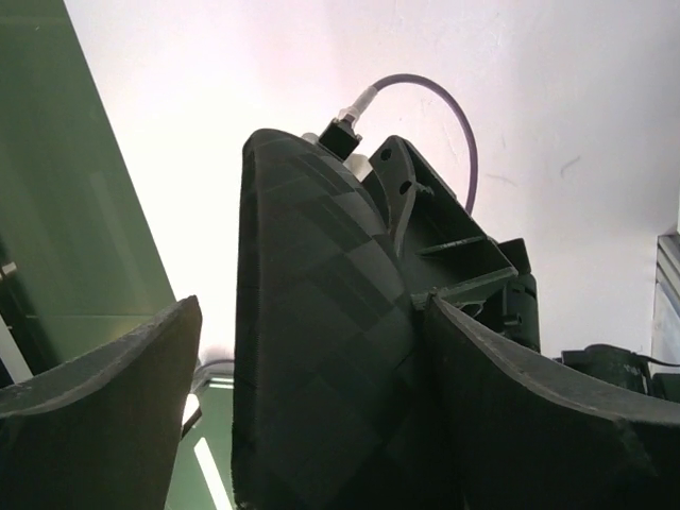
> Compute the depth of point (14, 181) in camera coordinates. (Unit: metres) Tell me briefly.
The depth is 1.507 metres.
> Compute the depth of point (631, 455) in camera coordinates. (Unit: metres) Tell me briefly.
The depth is 0.056 metres.
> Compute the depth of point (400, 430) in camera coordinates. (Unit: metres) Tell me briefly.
The depth is 0.112 metres.
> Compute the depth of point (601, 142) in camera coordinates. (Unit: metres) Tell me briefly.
The depth is 0.655 metres.
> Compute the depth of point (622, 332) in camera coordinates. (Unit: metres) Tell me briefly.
The depth is 0.765 metres.
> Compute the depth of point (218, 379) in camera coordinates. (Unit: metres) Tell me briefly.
The depth is 0.967 metres.
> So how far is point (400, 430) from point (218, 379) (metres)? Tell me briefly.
roughly 0.926 metres
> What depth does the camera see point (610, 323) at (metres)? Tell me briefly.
I'd say 0.765 metres.
